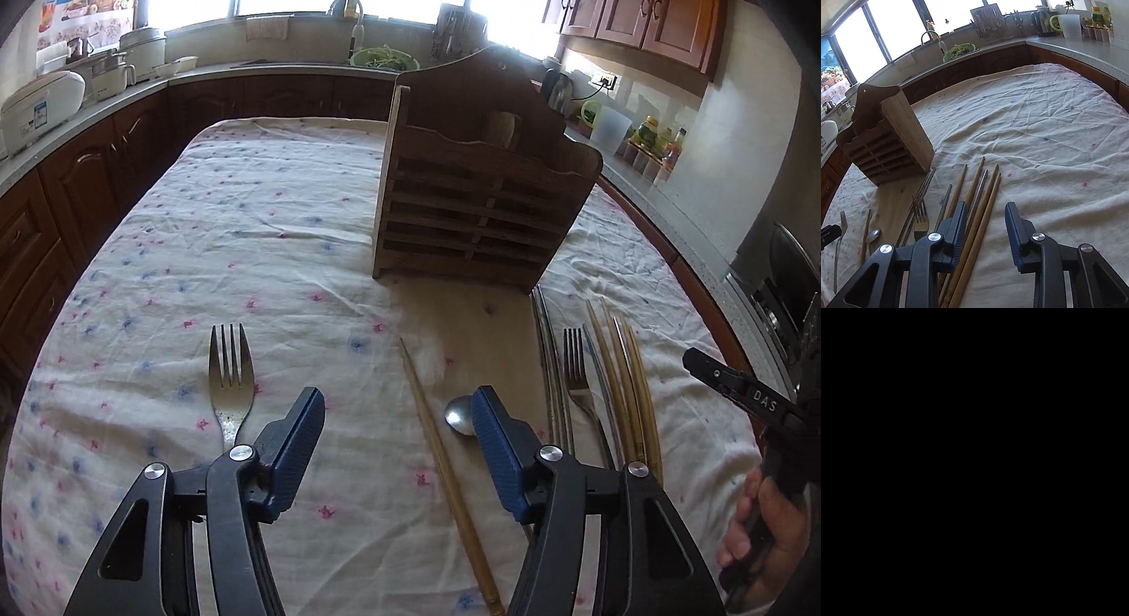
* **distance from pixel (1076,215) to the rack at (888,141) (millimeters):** 257
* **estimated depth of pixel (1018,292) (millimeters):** 99
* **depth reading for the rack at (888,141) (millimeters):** 219
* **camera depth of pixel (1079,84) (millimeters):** 303
